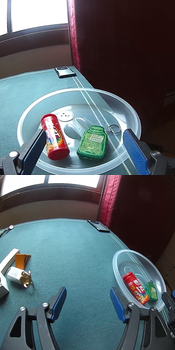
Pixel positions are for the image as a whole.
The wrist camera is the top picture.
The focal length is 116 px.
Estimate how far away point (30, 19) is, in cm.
67.2
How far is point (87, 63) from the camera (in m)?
0.561
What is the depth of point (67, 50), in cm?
74.7
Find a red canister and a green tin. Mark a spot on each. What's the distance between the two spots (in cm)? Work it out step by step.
Red canister: pixel (54, 136), depth ≈ 17.2 cm
Green tin: pixel (93, 143), depth ≈ 17.0 cm
Offset in the image plane ≈ 6.1 cm
Depth offset = 17.2 - 17.0 = 0.2 cm
Total distance = √(offset in the image plane² + depth offset²) = √(6.1² + 0.2²) = 6.1 cm
